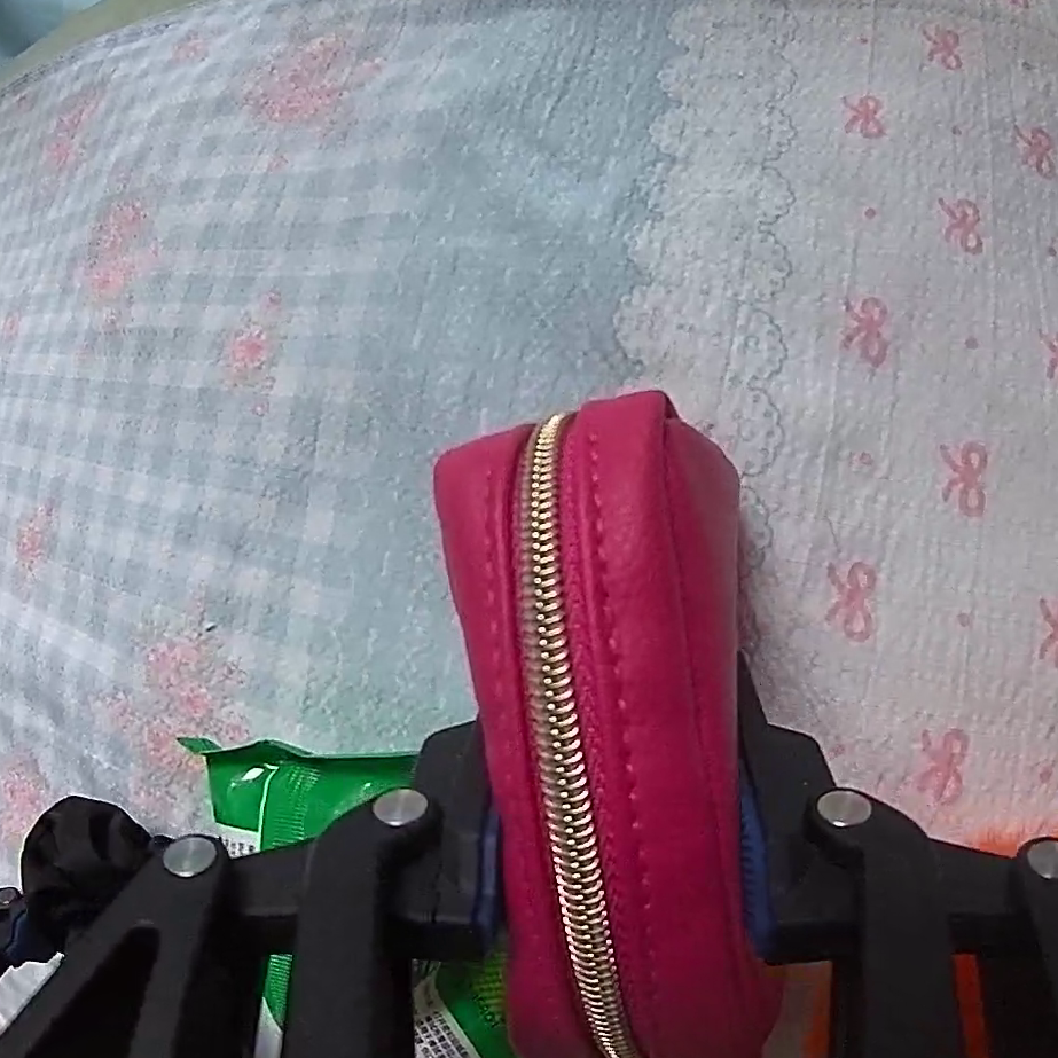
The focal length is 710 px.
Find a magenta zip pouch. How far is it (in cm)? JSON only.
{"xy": [614, 689], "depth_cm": 8.2}
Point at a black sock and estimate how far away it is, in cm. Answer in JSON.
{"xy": [76, 855], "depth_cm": 13.1}
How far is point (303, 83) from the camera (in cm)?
19.3
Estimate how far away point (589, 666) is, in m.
0.083
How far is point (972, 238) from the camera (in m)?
0.145
